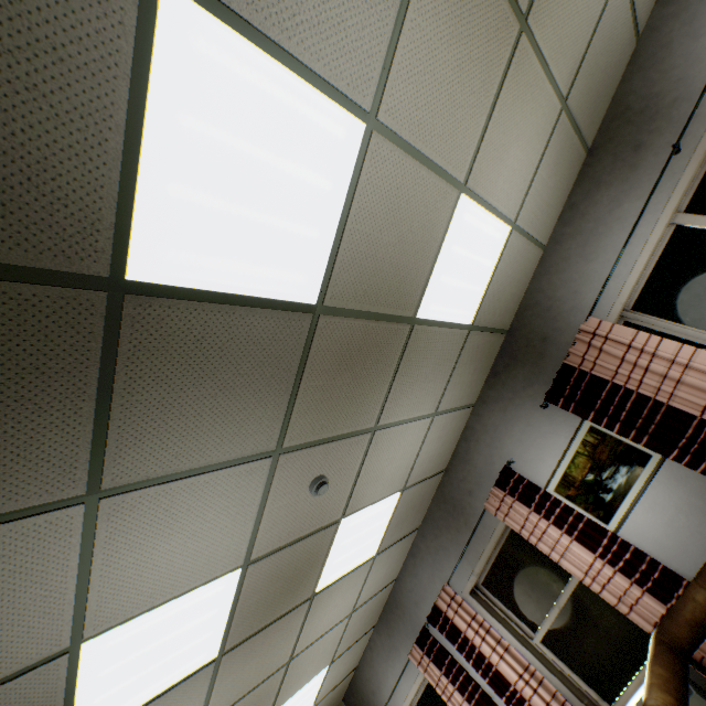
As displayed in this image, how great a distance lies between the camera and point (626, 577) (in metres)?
3.34

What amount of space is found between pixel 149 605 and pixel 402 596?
4290 mm

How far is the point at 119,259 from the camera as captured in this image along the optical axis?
1319 mm

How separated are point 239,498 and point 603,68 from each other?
4.68 m

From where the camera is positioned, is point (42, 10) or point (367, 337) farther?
point (367, 337)

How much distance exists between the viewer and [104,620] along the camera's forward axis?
1.95m

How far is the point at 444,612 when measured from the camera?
463 centimetres

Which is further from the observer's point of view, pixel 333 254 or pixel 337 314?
pixel 337 314

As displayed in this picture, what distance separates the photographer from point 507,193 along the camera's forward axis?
295 cm

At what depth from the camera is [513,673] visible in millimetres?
4004

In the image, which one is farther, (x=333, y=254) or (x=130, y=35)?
(x=333, y=254)

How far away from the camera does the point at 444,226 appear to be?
8.36 ft

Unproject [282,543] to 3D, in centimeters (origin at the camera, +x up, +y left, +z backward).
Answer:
(-153, 56, -284)

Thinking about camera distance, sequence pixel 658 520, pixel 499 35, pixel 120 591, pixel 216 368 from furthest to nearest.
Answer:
pixel 658 520 > pixel 499 35 > pixel 120 591 > pixel 216 368

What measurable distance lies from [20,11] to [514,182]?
3049mm

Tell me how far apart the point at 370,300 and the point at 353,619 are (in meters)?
4.66

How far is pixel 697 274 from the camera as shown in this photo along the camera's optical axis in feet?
10.7

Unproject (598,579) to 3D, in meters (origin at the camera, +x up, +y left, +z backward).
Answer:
(-2.25, -2.43, -3.50)

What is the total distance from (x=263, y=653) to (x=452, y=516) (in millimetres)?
2667

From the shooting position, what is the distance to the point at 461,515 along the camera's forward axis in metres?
4.64

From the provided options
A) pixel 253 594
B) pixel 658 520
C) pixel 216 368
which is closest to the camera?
pixel 216 368

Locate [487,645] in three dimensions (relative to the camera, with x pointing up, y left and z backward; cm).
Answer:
(-350, -160, -422)

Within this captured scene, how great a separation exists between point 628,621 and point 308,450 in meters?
3.81
